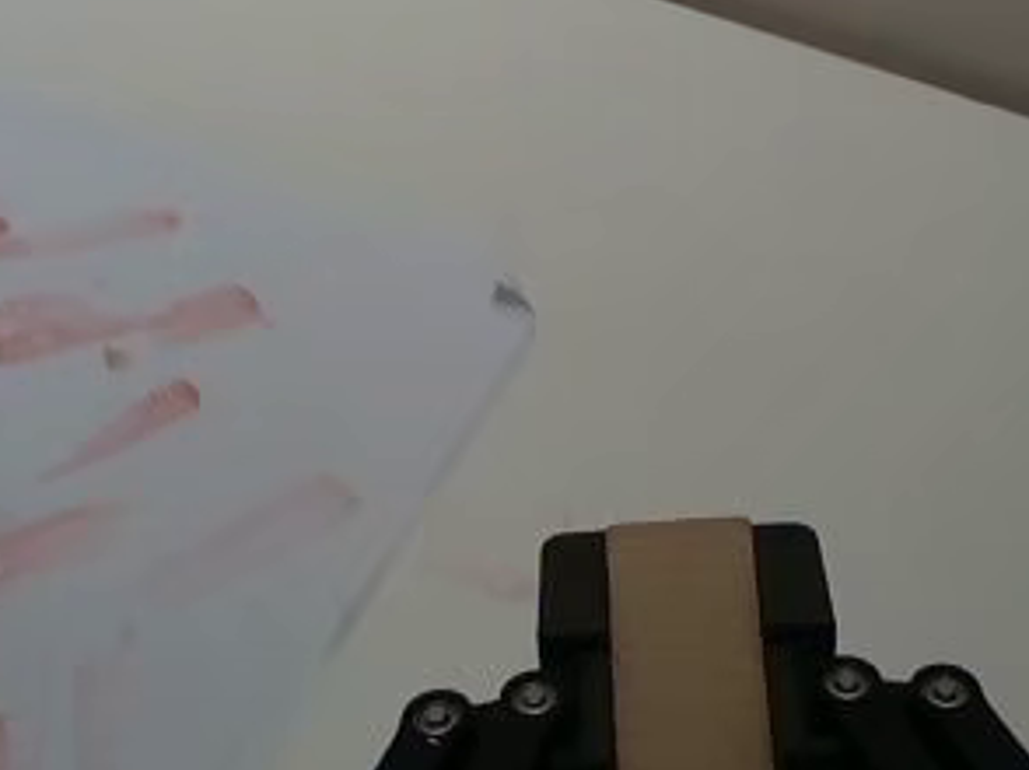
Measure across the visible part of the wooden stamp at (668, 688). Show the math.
Actual size ≈ 1.6 cm
Edges: (613, 691), (763, 683)
Apparent size = √((763 − 613)² + (691 − 683)²) = 150 px
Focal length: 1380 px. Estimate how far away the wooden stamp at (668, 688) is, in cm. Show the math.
Distance = focal length × actual size / apparent size = 1380 × 1.6 / 150 = 14.7 cm
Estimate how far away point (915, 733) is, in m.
0.139
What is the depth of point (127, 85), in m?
0.341
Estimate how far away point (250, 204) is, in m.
0.318
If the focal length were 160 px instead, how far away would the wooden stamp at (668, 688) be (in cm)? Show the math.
Distance = focal length × actual size / apparent size = 160 × 1.6 / 150 = 1.7 cm
